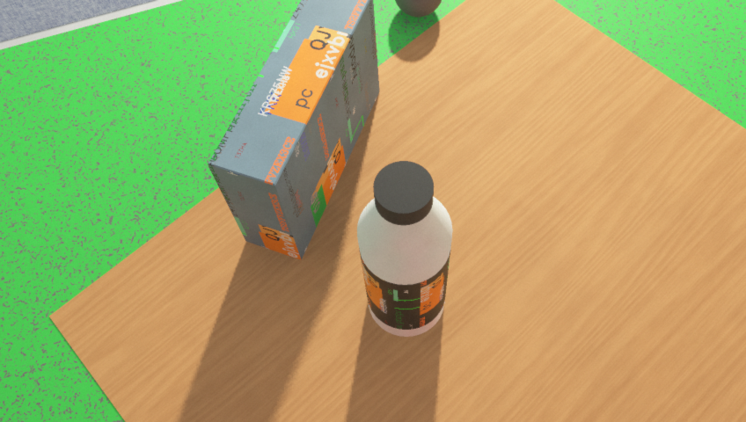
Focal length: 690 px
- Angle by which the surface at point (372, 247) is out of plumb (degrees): 23°
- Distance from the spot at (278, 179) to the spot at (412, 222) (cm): 10.0cm
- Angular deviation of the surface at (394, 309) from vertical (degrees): 0°
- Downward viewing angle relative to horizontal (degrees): 62°
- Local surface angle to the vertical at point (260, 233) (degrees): 0°
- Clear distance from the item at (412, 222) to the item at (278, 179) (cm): 5.5cm
